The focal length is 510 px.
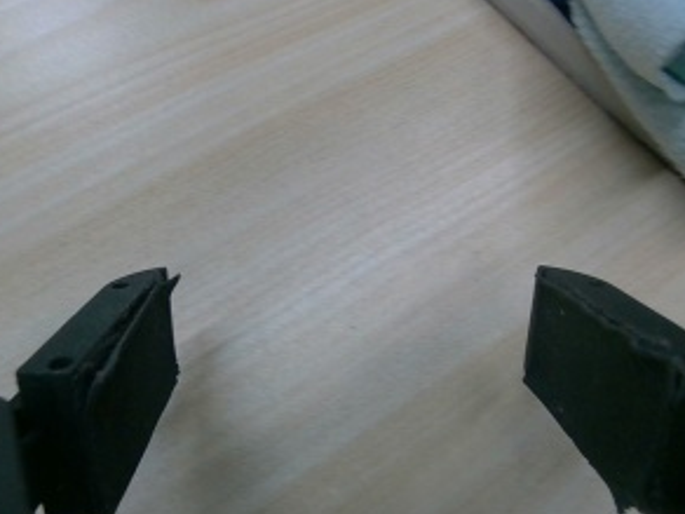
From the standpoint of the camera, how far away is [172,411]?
107 mm

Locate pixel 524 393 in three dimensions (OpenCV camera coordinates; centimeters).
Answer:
(4.0, 3.0, 11.5)

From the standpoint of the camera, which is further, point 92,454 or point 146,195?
point 146,195

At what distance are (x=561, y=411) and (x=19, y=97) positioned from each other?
15.5cm

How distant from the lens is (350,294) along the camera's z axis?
12.1 centimetres

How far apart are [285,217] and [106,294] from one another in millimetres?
57

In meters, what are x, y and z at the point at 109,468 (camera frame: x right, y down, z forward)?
(-0.031, 0.028, 0.065)

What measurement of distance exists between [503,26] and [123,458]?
0.158 m

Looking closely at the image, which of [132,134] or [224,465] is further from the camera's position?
[132,134]

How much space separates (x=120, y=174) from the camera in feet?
0.427

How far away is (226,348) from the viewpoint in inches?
4.48

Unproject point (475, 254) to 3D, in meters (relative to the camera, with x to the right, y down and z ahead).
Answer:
(0.032, -0.001, 0.128)

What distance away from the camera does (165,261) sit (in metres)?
0.121

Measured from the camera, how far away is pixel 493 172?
13.9 cm

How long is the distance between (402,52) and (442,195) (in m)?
0.050

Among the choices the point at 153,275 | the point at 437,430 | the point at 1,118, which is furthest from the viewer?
the point at 1,118

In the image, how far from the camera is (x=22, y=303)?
11.4 centimetres

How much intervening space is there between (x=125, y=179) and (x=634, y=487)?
12.4 cm

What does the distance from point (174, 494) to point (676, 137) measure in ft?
0.463

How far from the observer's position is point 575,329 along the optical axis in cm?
8.0

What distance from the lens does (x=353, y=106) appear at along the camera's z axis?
0.145 meters

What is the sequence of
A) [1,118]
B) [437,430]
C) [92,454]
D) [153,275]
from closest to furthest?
[92,454] < [153,275] < [437,430] < [1,118]

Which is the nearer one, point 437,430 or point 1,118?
point 437,430
